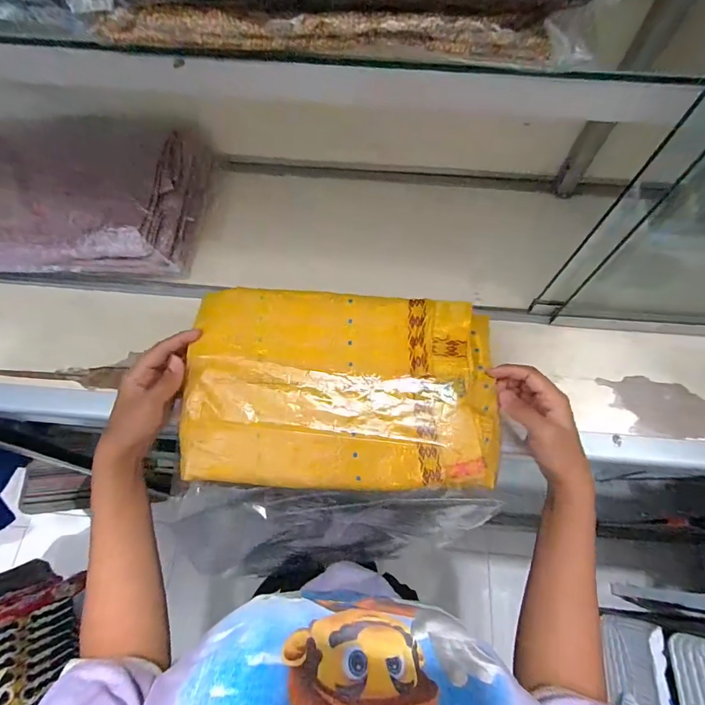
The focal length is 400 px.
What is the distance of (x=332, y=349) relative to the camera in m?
0.407

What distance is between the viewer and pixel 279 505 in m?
0.451

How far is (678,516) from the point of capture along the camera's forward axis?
3.631ft

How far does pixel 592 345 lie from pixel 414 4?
37.5 cm

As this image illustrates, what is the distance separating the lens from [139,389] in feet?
1.226

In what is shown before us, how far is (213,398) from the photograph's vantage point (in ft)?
1.278

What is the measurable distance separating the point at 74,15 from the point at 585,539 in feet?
1.856

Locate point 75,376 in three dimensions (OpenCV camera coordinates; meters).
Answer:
(-0.313, 0.029, 0.444)

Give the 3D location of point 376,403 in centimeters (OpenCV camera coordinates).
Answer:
(2.1, 5.1, 38.1)

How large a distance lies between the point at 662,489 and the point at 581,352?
1012 mm

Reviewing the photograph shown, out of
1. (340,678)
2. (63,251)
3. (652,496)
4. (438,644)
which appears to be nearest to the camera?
(340,678)

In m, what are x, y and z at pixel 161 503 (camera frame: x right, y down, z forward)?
(-0.195, 0.156, 0.395)

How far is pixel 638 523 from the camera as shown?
1209 millimetres

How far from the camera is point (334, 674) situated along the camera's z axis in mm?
247

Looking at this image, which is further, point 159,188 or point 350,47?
point 159,188

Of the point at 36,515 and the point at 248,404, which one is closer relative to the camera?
the point at 248,404

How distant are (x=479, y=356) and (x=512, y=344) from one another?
9.8 centimetres

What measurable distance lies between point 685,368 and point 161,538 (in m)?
0.607

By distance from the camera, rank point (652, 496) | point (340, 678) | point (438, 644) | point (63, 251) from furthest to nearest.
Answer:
point (652, 496), point (63, 251), point (438, 644), point (340, 678)

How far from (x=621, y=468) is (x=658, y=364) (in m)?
1.014

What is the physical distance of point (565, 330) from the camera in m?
0.474

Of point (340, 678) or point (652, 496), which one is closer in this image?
point (340, 678)

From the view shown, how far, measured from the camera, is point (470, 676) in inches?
9.88
